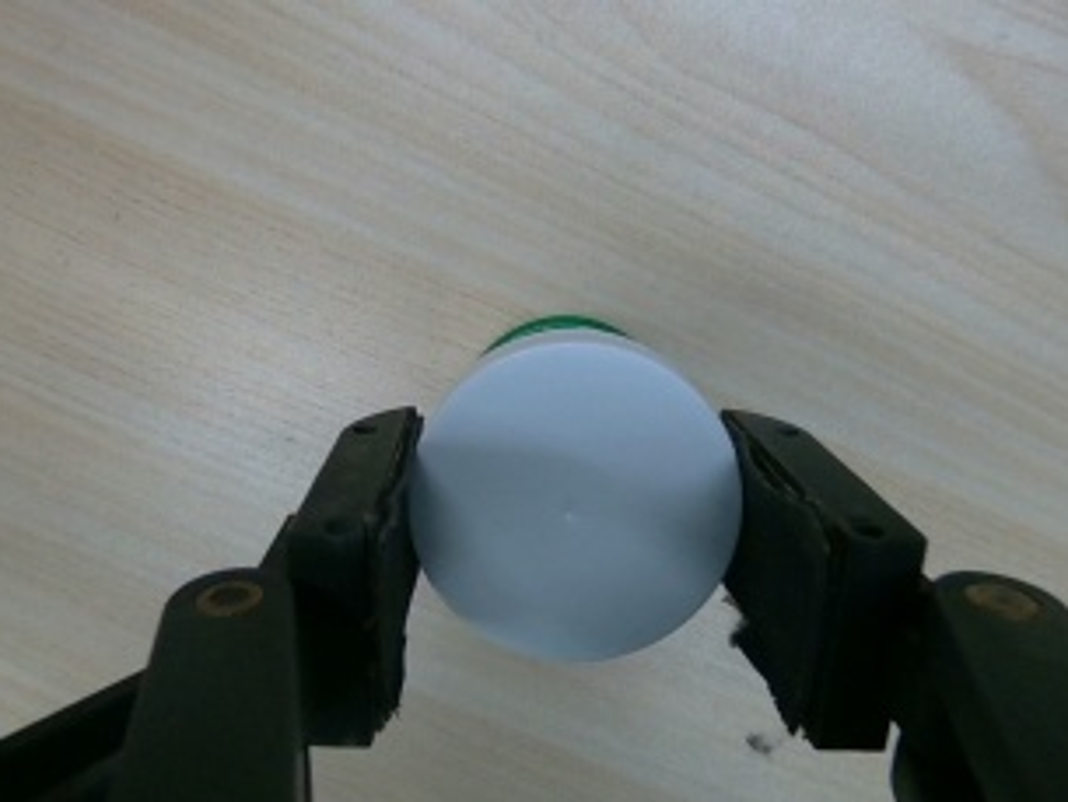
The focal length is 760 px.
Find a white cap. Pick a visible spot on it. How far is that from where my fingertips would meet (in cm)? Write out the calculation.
Where the fingertips would meet: pixel (559, 463), depth ≈ 11.2 cm
White cap: pixel (576, 499), depth ≈ 8.8 cm
Ahead = object depth − fingertip depth = 8.8 − 11.2 = -2.4 cm
Right of the fingertips ≈ 0.0 cm
Down from the fingertips ≈ 0.3 cm
Total distance = √(ahead² + right² + down²) = √((-2.4)² + 0.0² + 0.3²) = 2.4 cm
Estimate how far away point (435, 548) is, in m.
0.09
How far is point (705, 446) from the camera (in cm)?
8.8
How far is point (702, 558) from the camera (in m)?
0.09
